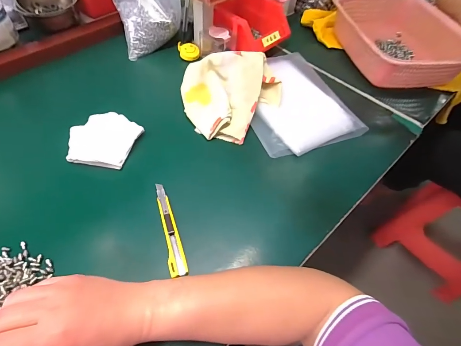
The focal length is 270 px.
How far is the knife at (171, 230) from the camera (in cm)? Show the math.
Edge pixels: (157, 183), (180, 277)
True span across the view ≈ 12.8 cm
Span in pixels = √((180 − 157)² + (277 − 183)²) = 97 px
Distance from the camera = focal length × true span / span in pixels = 270 × 12.8 / 97 = 35.6 cm
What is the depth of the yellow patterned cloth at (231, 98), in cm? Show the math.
Edge pixels: (181, 97), (280, 97)
True span across the view ≈ 17.1 cm
Span in pixels = 280 − 181 = 99 px
Distance from the camera = focal length × true span / span in pixels = 270 × 17.1 / 99 = 46.6 cm
